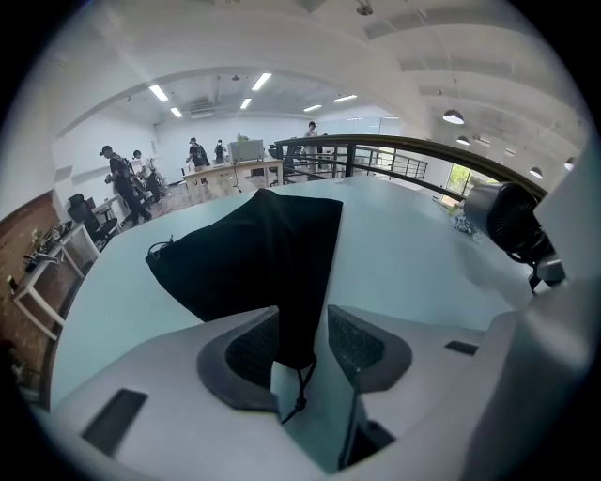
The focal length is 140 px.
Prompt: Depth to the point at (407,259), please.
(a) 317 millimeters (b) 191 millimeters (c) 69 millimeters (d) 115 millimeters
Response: (b)

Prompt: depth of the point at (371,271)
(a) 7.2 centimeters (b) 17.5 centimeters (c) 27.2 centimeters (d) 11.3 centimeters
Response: (b)

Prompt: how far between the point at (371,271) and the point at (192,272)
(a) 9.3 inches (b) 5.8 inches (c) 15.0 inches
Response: (a)

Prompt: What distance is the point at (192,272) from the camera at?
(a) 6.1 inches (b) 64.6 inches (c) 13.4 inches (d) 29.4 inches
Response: (a)

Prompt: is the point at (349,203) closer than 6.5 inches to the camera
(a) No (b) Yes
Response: (a)

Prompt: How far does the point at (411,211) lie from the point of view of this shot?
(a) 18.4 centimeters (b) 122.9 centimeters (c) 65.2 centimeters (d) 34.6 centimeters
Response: (d)

